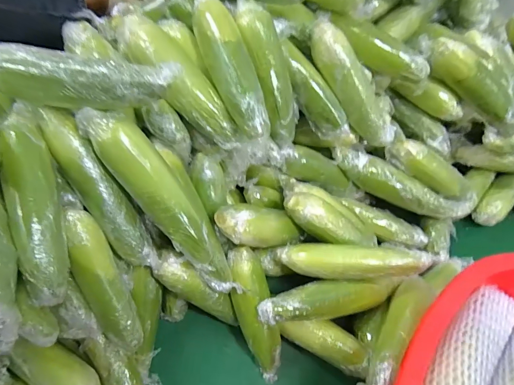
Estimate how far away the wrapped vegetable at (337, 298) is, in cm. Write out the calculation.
Edge pixels: (257, 306), (391, 293)
Actual span ≈ 20.2 cm
Span in pixels = √((391 − 257)² + (306 − 293)²) = 135 px
Focal length ≈ 340 px
Distance = focal length × actual span ÷ span in pixels = 340 × 20.2 ÷ 135 = 50.9 cm
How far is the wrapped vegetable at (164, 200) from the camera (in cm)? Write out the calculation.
Edge pixels: (86, 108), (234, 286)
Actual span ≈ 29.1 cm
Span in pixels = √((234 − 86)² + (286 − 108)²) = 231 px
Distance = focal length × actual span ÷ span in pixels = 340 × 29.1 ÷ 231 = 42.8 cm
